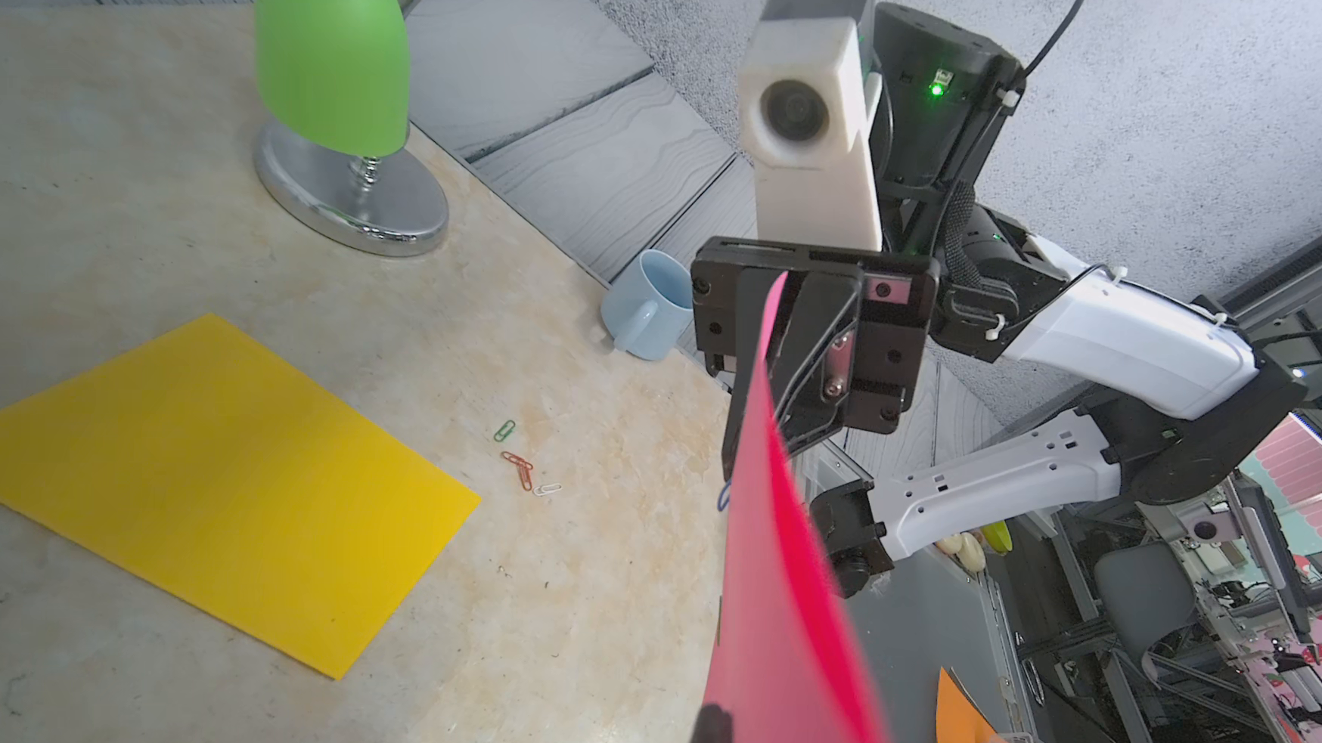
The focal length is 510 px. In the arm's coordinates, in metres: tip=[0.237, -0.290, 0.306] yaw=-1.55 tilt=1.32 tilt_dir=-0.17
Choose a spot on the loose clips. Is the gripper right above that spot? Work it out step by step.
Loose clips: pixel (523, 465)
Spot straight below the gripper: below the picture
Error right in the picture: about 0.002 m
Error up in the picture: about 0.262 m
Picture right, in the arm's axes = (cos(yaw), sin(yaw)) = (cos(-1.55), sin(-1.55)) = (0.021, -1.000)
Picture up, in the arm's axes = (-sin(yaw), cos(yaw)) = (1.000, 0.021)
Move = error right * picture right + error up * picture up = 0.002 * (0.021, -1.000) + 0.262 * (1.000, 0.021) = (0.262, 0.004) m
Goal = tip + move = (0.237, -0.290) + (0.262, 0.004) = (0.499, -0.286) m
Distance to move = sqrt(0.262^2 + 0.004^2) = 0.262 m
Lined up (within 0.02 m)? 0.262 >= 0.02, so no
